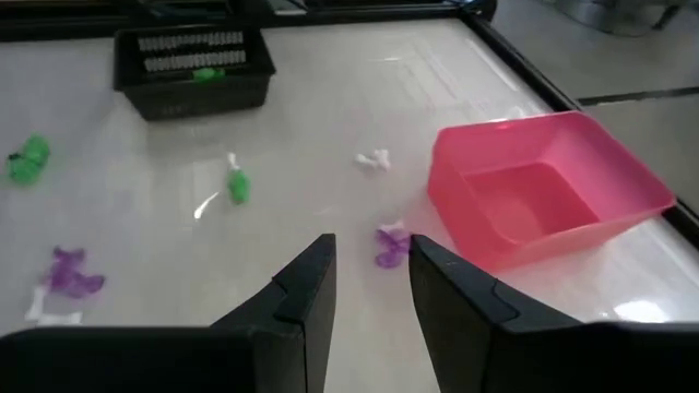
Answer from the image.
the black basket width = 0.156m.
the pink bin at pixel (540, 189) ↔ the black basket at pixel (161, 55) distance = 0.461m.
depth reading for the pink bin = 0.380m.
